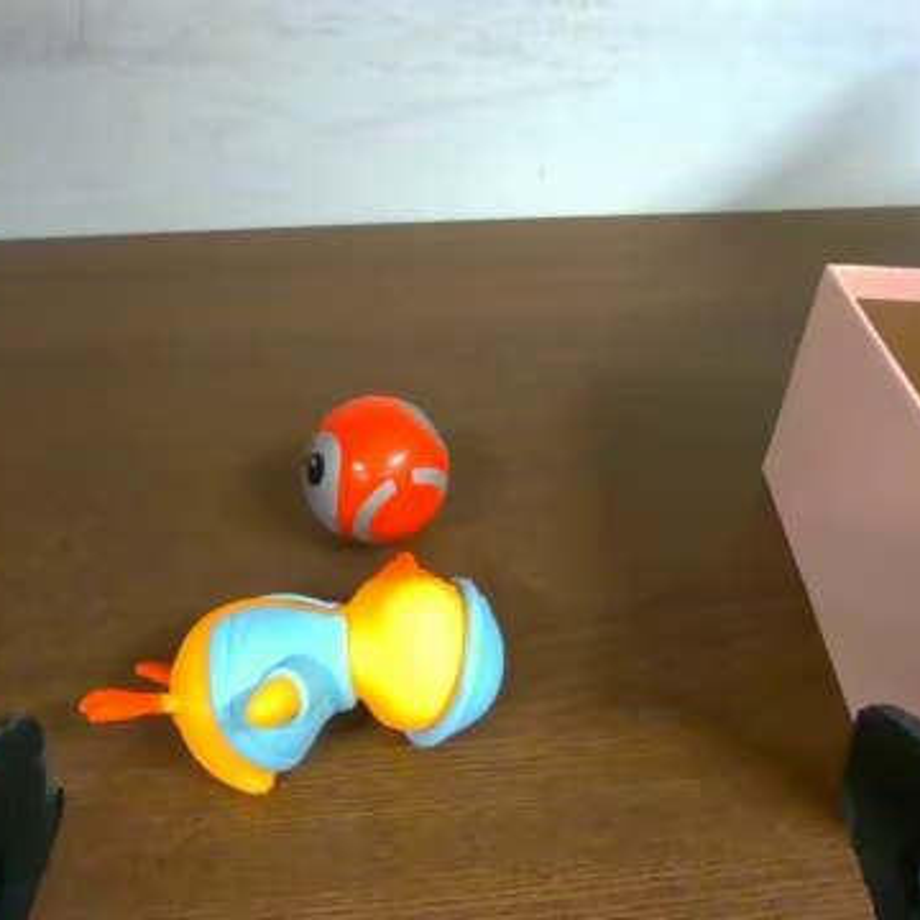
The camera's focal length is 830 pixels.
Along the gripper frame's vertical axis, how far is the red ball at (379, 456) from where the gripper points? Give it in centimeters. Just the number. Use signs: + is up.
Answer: -6.3
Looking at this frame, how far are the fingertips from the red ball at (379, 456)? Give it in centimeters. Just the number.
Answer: 22.1
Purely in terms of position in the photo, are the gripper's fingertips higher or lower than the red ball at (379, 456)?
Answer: lower
